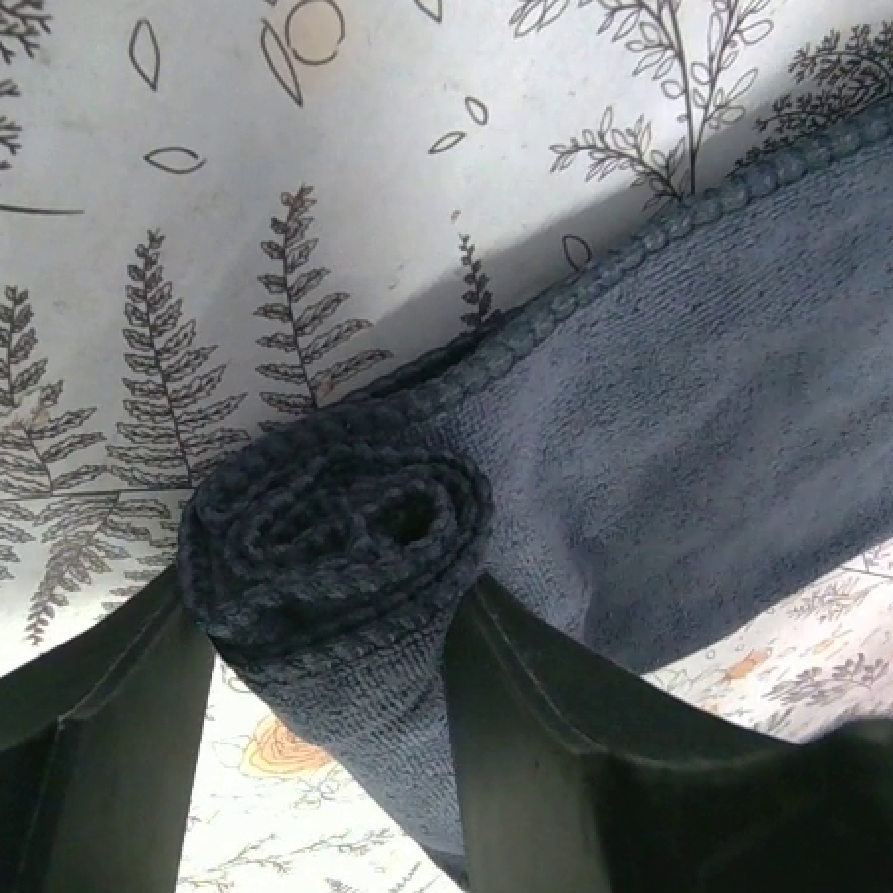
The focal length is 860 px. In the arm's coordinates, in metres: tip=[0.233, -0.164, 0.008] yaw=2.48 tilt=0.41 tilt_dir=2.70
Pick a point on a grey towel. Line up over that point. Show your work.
Grey towel: pixel (880, 325)
Spot straight below the gripper: (323, 565)
Gap right in the picture ≈ 0.118 m
Gap up in the picture ≈ 0.019 m
Picture right, in the arm's axes = (cos(yaw), sin(yaw)) = (cos(2.48), sin(2.48)) = (-0.789, 0.614)
Picture up, in the arm's axes = (-sin(yaw), cos(yaw)) = (-0.614, -0.789)
Move = gap right × picture right + gap up × picture up = 0.118 × (-0.789, 0.614) + 0.019 × (-0.614, -0.789) = (-0.105, 0.057) m
Goal = tip + move = (0.233, -0.164) + (-0.105, 0.057) = (0.128, -0.107) m
Distance to move = √((-0.105)² + 0.057²) = 0.119 m
Lined up before the move (within 0.02 m)? 0.119 ≥ 0.02, so no
